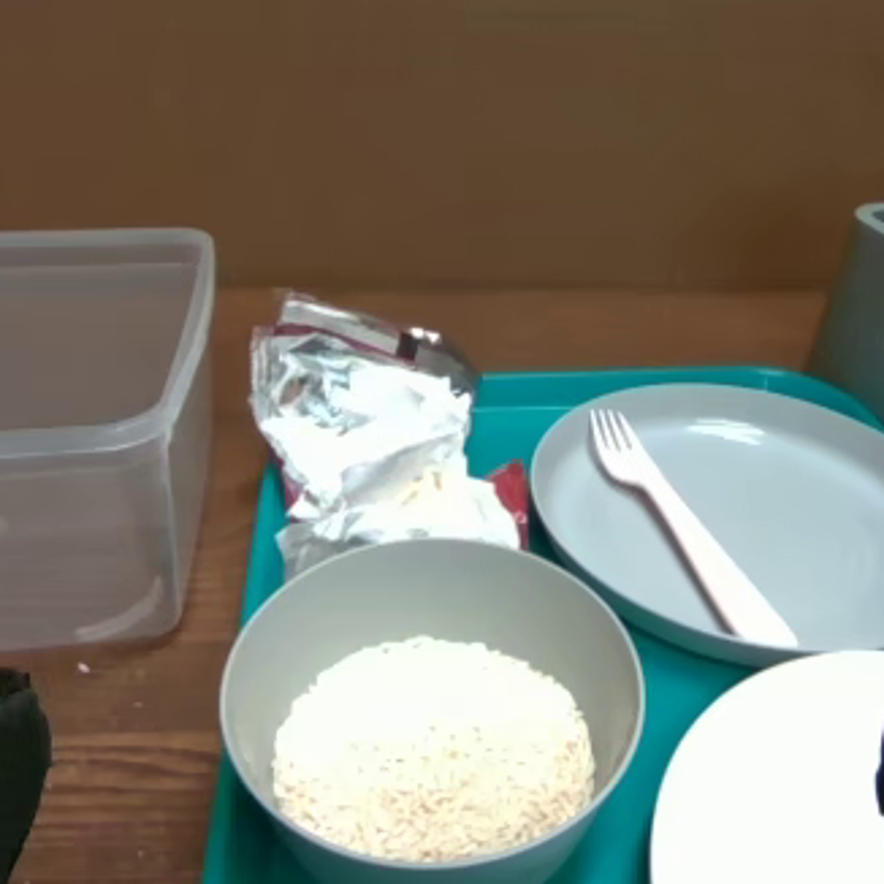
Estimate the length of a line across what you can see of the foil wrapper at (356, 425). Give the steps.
Actual span ~ 8.9 cm
Endpoints: (266, 437), (470, 412)
Apparent span = sqrt((470 - 266)**2 + (437 - 412)**2) = 206 px
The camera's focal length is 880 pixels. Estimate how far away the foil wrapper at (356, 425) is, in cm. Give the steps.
Distance = focal length * actual span / apparent span = 880 * 8.9 / 206 = 38.0 cm
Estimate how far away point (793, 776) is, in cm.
27.2
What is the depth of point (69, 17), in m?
0.535
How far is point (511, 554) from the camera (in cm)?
29.4
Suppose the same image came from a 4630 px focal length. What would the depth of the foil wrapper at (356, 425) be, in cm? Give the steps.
Distance = focal length * actual span / apparent span = 4630 * 8.9 / 206 = 200.0 cm
